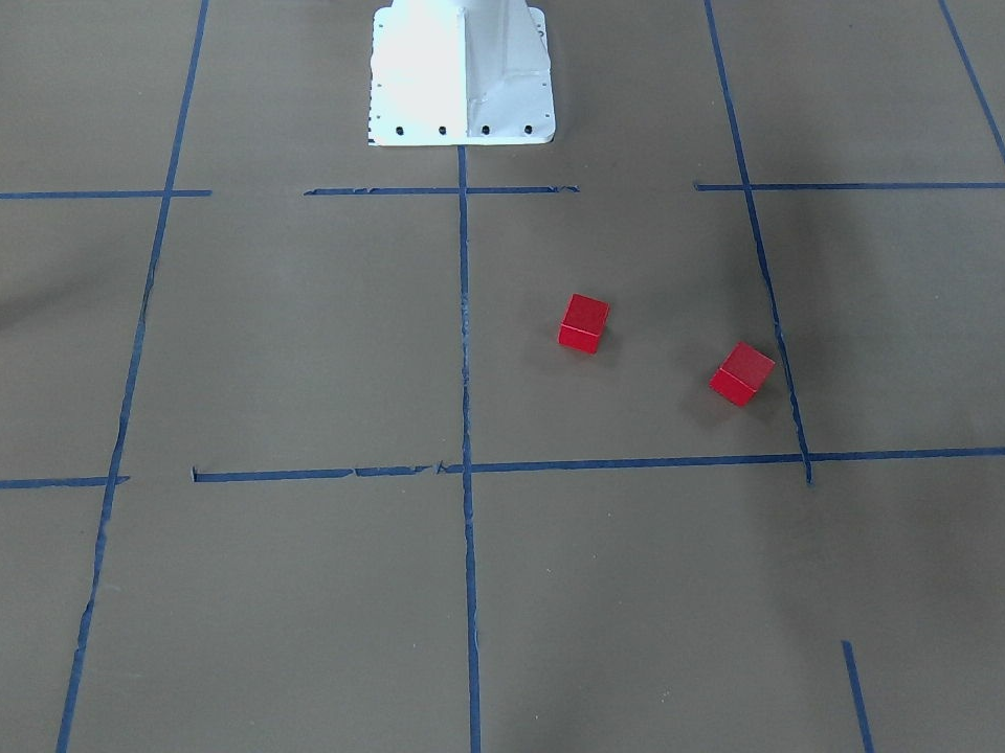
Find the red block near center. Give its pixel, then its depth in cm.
(583, 324), 86.2 cm
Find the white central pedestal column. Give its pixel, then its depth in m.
(443, 71), 1.002 m
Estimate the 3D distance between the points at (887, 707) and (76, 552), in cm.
87.3
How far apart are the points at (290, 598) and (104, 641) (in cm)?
19.1
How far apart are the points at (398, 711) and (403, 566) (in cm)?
14.4
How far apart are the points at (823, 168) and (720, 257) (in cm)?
23.0
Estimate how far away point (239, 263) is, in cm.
93.3
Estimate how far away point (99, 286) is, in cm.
91.5
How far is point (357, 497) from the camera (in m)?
0.82
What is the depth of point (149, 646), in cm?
74.6
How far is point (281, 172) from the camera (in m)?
1.00
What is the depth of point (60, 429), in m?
0.83
